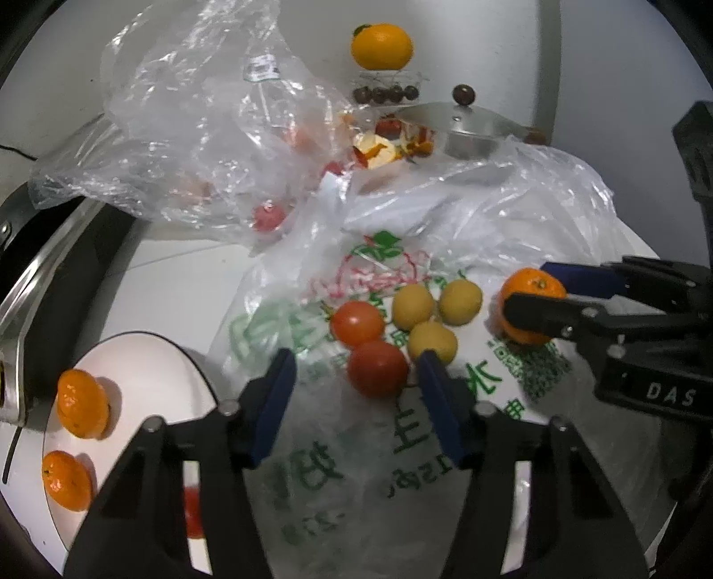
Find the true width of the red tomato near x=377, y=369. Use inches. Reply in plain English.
The true width of the red tomato near x=377, y=369 is 1.1 in.
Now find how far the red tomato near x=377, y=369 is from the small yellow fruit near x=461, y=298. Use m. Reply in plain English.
The 3D distance between the small yellow fruit near x=461, y=298 and the red tomato near x=377, y=369 comes to 0.063 m.
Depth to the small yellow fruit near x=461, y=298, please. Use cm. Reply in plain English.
The range from the camera to the small yellow fruit near x=461, y=298 is 14.3 cm.
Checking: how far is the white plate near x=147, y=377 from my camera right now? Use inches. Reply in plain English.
The camera is separated from the white plate near x=147, y=377 by 4.9 in.
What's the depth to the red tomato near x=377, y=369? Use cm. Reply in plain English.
The z-distance from the camera to the red tomato near x=377, y=369 is 11.7 cm.
